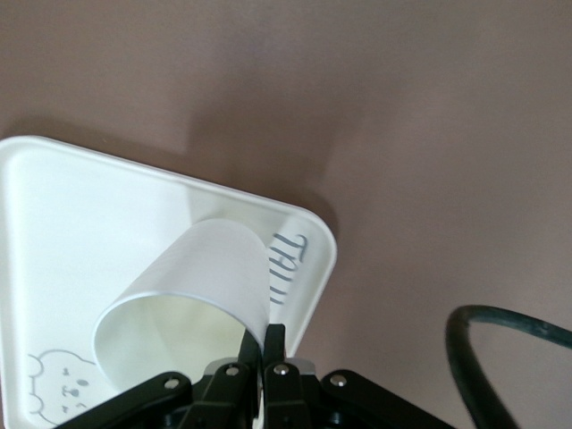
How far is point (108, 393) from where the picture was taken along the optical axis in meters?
0.309

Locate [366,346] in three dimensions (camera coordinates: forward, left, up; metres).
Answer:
(0.286, -0.065, -0.108)

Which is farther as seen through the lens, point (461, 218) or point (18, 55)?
point (461, 218)

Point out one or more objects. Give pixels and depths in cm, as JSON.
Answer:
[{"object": "cup", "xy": [187, 296], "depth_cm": 12.9}]

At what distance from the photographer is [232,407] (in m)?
0.093

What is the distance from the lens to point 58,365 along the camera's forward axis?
29.1 cm

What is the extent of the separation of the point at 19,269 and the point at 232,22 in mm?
224

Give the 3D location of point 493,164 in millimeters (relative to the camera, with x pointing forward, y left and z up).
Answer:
(216, -129, 32)

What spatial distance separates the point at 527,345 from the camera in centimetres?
28.7

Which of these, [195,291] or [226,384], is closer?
[226,384]

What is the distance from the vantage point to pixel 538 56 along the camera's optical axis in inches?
7.40

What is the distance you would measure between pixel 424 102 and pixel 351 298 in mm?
147

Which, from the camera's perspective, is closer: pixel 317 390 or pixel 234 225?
pixel 317 390

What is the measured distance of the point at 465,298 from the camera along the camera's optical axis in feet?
0.865

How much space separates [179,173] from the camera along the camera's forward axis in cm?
21.5

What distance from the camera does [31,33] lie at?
0.182 m

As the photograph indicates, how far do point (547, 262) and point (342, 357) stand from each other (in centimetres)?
17.2

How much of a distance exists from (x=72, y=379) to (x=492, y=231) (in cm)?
36.1
